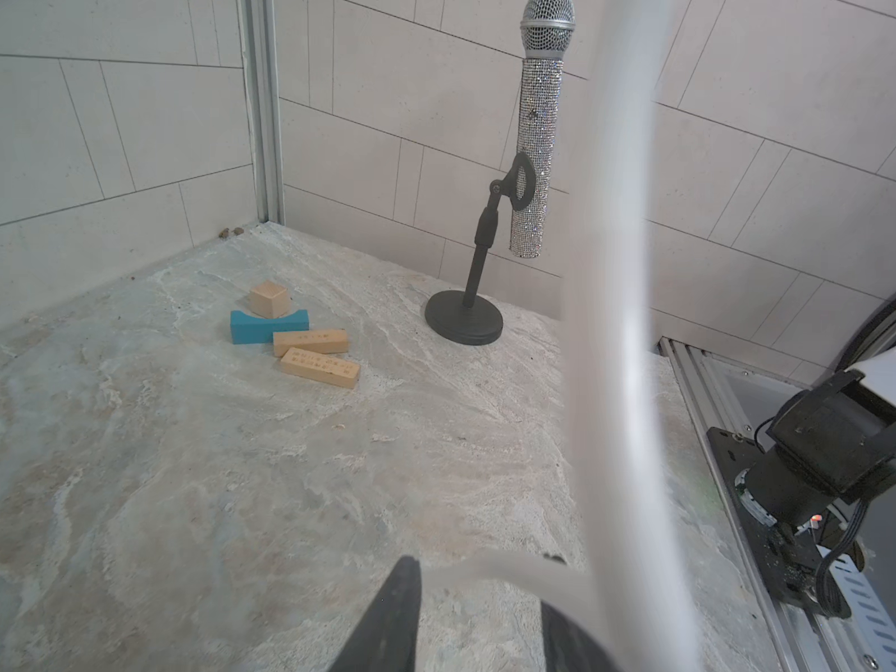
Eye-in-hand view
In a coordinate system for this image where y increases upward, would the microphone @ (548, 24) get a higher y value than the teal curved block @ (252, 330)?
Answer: yes
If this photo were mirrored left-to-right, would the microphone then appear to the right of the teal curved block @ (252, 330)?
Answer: no
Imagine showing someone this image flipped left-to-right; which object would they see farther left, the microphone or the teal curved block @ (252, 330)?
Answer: the microphone
